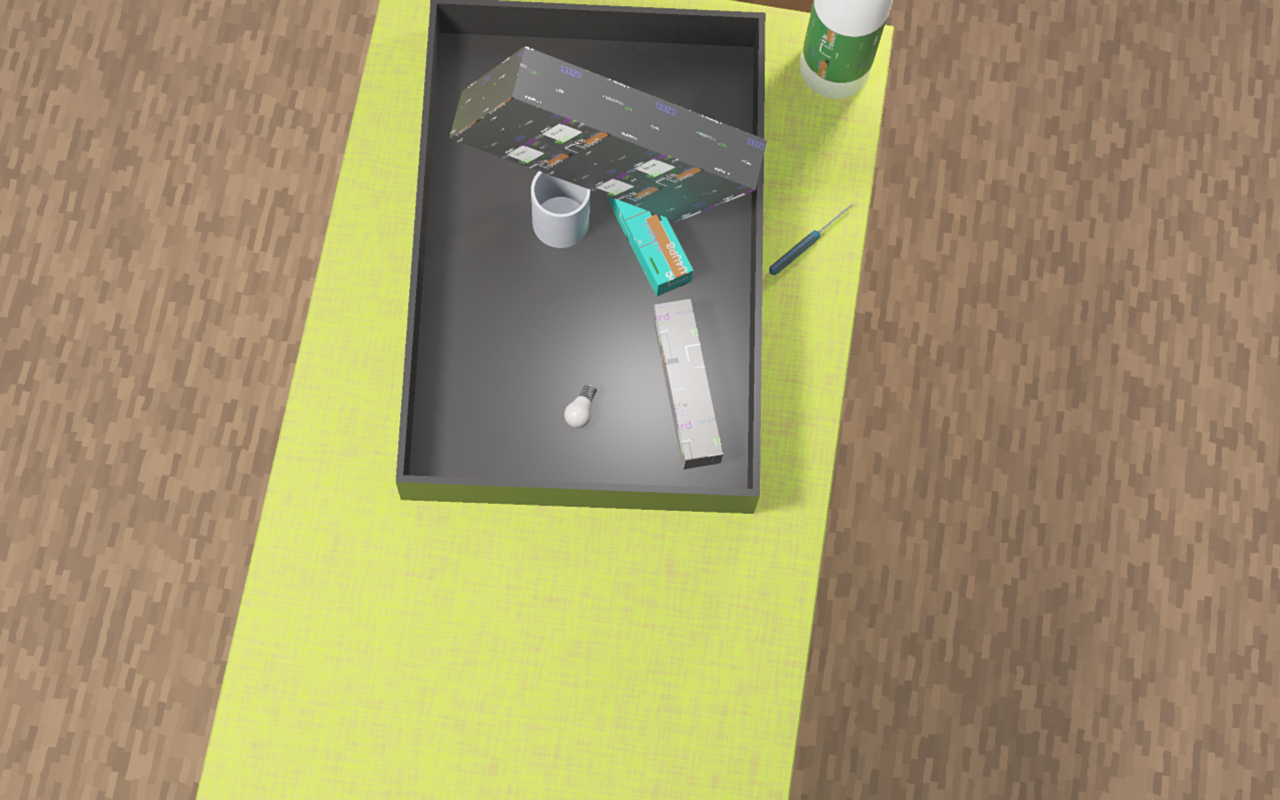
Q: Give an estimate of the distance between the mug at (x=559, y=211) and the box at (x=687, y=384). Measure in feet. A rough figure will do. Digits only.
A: 1
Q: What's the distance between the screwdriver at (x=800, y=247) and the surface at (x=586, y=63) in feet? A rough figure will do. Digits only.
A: 1
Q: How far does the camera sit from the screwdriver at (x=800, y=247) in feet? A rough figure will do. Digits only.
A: 8
